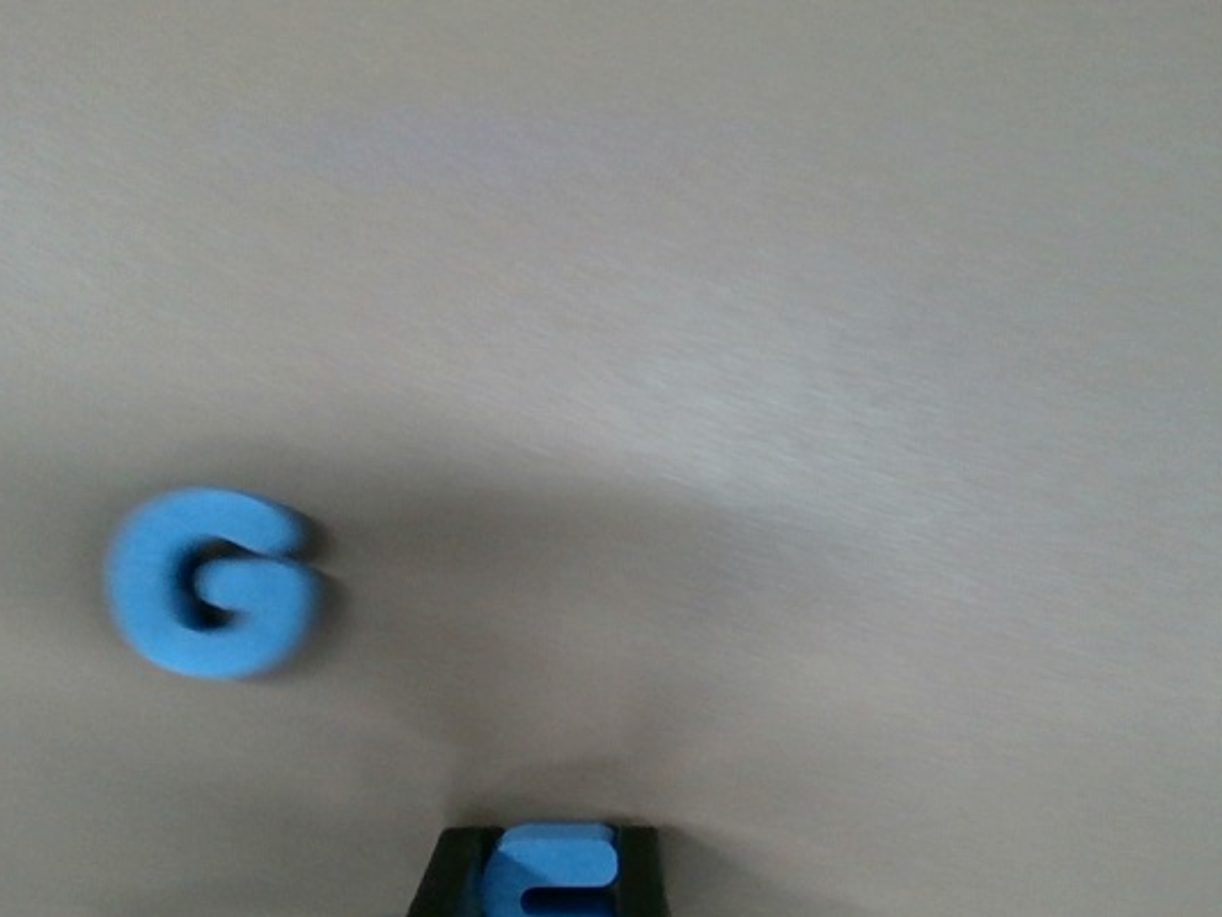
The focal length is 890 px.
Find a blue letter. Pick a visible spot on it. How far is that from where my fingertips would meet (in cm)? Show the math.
Where the fingertips would meet: pixel (549, 877), depth ≈ 16.4 cm
Blue letter: pixel (207, 613), depth ≈ 15.0 cm
Forward = object depth − fingertip depth = 15.0 − 16.4 = -1.4 cm
Right of the fingertips ≈ -5.7 cm
Down from the fingertips ≈ -5.0 cm
Distance = √(forward² + right² + down²) = √((-1.4)² + (-5.7)² + (-5.0)²) = 7.7 cm
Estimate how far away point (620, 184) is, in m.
0.150
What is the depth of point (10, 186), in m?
0.147
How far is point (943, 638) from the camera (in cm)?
15.8
